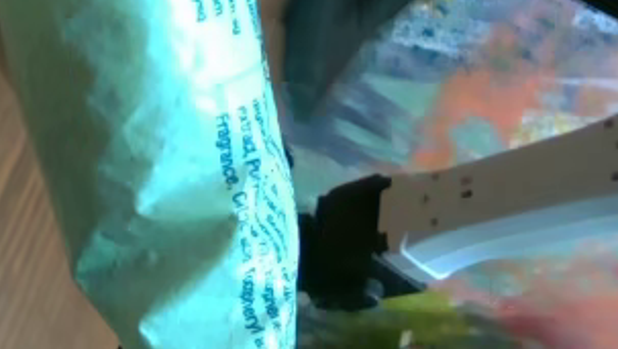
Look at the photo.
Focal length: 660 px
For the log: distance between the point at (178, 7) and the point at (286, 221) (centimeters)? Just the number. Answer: 2.7
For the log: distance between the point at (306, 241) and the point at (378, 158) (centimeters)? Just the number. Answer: 75.6
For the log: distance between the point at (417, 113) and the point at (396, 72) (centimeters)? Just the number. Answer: 9.0
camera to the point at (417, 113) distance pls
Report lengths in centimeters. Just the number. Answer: 116.4
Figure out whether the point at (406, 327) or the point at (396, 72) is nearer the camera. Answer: point at (396, 72)
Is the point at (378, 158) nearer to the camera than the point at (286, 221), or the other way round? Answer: point at (286, 221)
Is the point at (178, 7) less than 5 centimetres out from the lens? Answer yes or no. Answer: no
